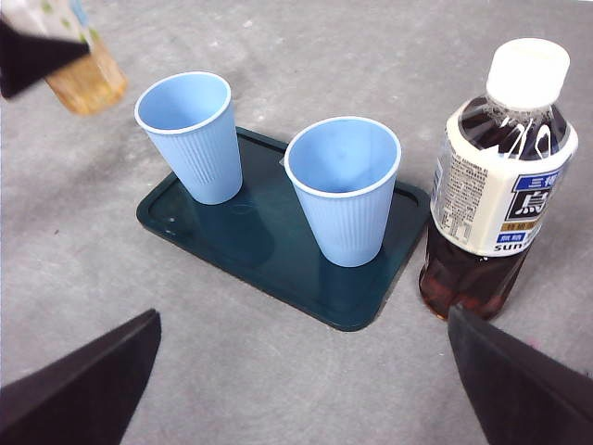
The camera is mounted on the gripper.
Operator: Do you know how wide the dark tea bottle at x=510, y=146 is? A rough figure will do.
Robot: Approximately 2 inches.
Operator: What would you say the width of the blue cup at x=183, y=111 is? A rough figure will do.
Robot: I'd say 3 inches.
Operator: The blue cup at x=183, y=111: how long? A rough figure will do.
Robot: It comes to about 5 inches.
